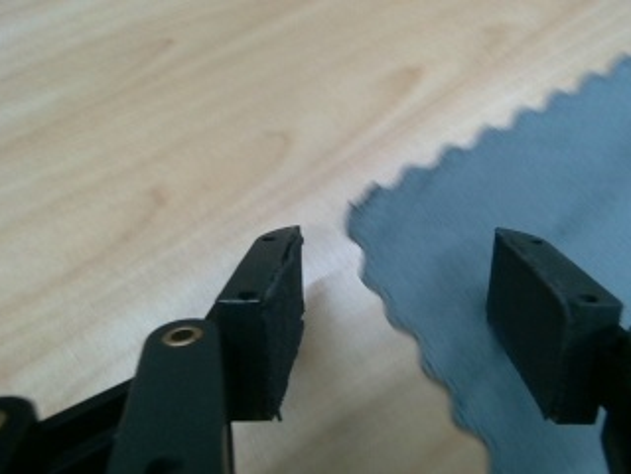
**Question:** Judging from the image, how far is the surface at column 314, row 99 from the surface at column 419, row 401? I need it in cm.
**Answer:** The distance separating the surface at column 314, row 99 and the surface at column 419, row 401 is roughly 9.8 cm.

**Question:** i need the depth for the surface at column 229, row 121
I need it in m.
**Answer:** From the viewpoint of this photo, the surface at column 229, row 121 is 0.144 m away.

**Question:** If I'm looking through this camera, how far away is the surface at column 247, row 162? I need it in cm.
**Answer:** In camera coordinates, the surface at column 247, row 162 has a depth of 13.6 cm.

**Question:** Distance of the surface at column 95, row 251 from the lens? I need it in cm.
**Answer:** The distance between the lens and the surface at column 95, row 251 is 13.0 cm.

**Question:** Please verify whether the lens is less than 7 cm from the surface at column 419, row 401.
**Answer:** no

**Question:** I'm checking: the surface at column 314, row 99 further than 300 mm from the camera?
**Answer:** no

